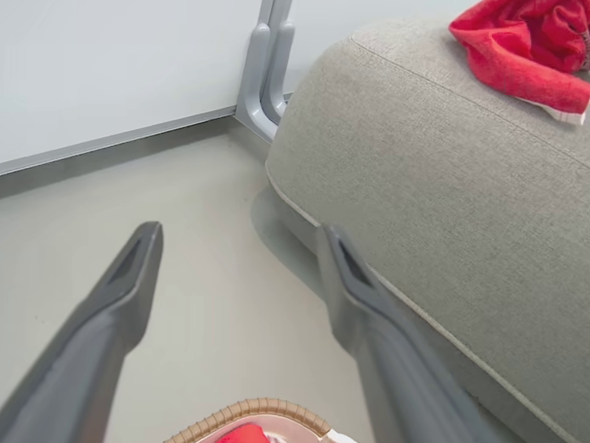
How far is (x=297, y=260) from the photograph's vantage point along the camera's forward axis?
24.60 inches

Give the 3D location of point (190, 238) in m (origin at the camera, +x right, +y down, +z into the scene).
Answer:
(-0.163, 0.026, 0.587)

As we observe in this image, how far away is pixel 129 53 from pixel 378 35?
0.335 meters

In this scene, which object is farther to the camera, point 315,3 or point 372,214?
point 315,3

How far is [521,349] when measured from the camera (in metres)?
0.412

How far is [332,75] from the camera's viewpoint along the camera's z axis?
1.485 feet

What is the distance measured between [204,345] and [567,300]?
1.225 ft

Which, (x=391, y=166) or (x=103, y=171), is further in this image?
(x=103, y=171)

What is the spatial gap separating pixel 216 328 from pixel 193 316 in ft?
0.111

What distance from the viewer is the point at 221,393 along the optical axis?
442 millimetres

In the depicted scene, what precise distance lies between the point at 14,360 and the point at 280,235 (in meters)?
0.418

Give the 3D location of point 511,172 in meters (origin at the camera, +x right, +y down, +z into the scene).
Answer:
(0.190, -0.044, 0.373)

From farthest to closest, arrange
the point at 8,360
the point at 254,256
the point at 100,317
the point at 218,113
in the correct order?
the point at 218,113 → the point at 254,256 → the point at 8,360 → the point at 100,317

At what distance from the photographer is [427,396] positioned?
6.7 cm

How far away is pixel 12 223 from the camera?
496 mm

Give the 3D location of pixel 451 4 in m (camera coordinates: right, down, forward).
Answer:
(0.446, -0.624, 1.160)

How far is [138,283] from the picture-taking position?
0.254 ft

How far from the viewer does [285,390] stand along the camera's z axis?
1.540ft

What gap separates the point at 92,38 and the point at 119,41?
0.041 metres

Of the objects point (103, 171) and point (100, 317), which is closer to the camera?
point (100, 317)

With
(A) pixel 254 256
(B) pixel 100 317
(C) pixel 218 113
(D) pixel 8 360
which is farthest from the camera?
(C) pixel 218 113

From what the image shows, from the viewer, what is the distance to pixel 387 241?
461 mm

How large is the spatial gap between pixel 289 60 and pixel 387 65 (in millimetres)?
425
